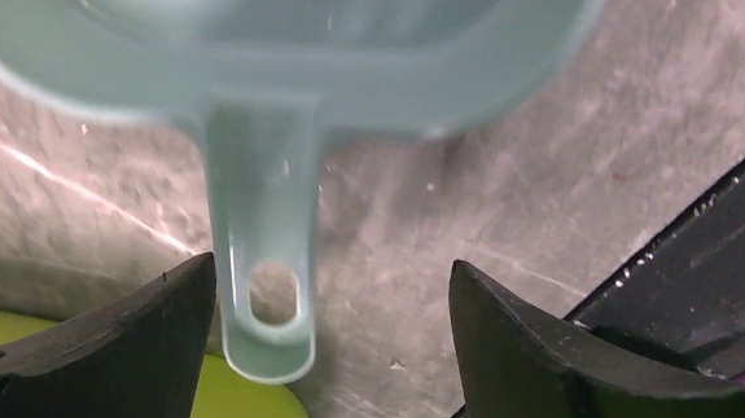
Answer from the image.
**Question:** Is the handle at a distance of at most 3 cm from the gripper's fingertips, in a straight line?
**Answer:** nope

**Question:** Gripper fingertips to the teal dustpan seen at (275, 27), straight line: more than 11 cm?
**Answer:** nope

